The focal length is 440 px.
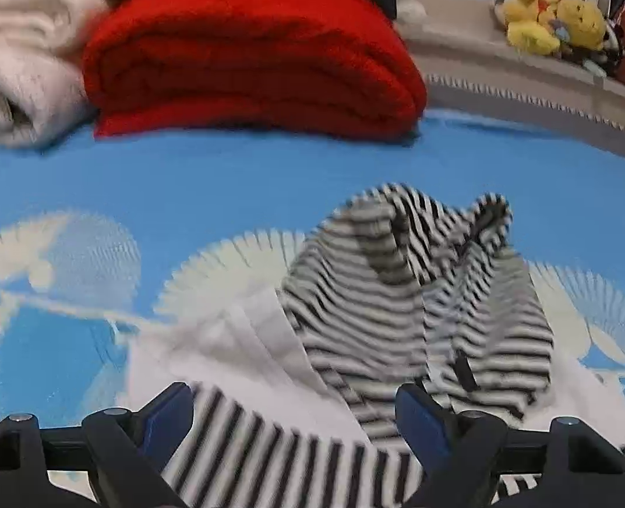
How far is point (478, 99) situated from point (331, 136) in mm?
507

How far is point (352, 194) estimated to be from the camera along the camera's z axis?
0.565 meters

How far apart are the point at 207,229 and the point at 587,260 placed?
479 millimetres

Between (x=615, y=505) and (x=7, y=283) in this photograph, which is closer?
(x=615, y=505)

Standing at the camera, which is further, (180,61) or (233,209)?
(180,61)

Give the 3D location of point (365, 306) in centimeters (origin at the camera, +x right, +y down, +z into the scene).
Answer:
(4.5, 4.4, 36.8)

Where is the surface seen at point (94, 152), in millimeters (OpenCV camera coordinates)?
(-359, -173, 640)

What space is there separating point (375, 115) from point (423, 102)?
9.2 centimetres

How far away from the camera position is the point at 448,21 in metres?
1.138

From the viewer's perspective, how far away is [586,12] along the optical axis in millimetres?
971

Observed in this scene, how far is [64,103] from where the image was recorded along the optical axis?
25.49 inches

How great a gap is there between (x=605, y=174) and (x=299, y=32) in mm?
655

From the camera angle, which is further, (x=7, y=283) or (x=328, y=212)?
(x=328, y=212)

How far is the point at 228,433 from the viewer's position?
251 mm

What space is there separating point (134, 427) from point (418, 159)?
653 mm

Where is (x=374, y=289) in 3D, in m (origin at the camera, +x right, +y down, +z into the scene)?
(0.056, 0.032, 0.387)

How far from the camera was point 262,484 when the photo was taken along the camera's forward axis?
0.792 ft

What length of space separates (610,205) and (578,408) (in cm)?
49.1

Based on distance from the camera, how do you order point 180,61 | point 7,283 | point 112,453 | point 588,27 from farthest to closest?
point 588,27 → point 180,61 → point 7,283 → point 112,453

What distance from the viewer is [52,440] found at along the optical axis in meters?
0.077

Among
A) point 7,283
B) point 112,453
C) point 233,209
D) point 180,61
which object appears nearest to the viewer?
point 112,453

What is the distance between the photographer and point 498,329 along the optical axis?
1.156 feet

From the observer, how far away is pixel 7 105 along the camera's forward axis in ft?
2.048
